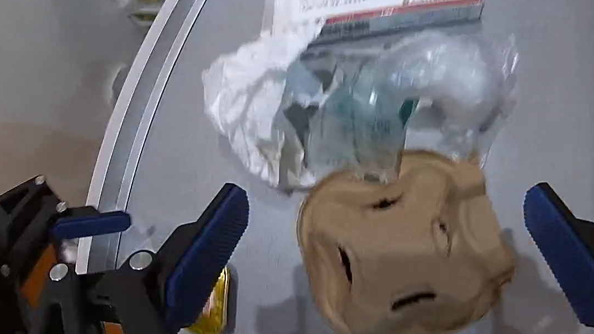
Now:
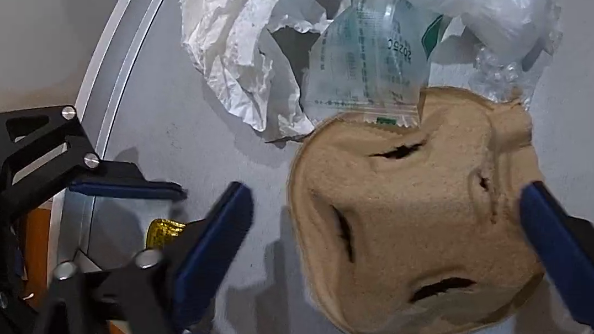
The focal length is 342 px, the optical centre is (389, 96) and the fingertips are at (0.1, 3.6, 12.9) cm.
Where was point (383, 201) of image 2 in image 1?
[371, 238]
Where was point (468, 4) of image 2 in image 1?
[433, 91]
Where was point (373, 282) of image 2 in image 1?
[365, 298]
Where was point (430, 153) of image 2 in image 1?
[405, 203]
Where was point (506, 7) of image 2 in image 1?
[463, 92]
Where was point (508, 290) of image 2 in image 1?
[467, 304]
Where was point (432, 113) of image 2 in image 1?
[407, 171]
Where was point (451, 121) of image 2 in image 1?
[421, 176]
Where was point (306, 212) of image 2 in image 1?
[312, 247]
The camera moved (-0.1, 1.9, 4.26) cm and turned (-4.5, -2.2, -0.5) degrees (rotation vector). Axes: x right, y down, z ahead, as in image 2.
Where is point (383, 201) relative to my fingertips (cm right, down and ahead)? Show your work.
In image 1: (371, 238)
Lens distortion: small
Without the rotation = (371, 238) rotated by (4.5, 2.2, 0.5) degrees = (383, 207)
Parallax in y = 207 - 201 = 6 px, too small to triangulate
Depth by eye ~ 12.2 cm
Right of the camera = (x - centre x) * depth / focal length = (383 - 389) * 12.2 / 342 = -0.2 cm
Down from the camera = (y - centre y) * depth / focal length = (201 - 96) * 12.2 / 342 = 3.7 cm
Offset = (right, down, depth) - fingertips = (-0.2, 3.7, 12.2) - (0.1, 3.6, 12.9) = (-0.3, 0.1, -0.7) cm
Between the fingers? yes
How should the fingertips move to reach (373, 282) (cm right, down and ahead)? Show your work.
In image 1: (365, 298)
Lens distortion: too large to triangulate
Depth by eye ~ 11.5 cm
Right of the camera ~ -0.6 cm
Down from the camera ~ 7.0 cm
Offset = (right, down, depth) - fingertips = (-0.6, 7.0, 11.5) - (0.1, 3.6, 12.9) = (-0.7, 3.4, -1.4) cm
Between the fingers? no
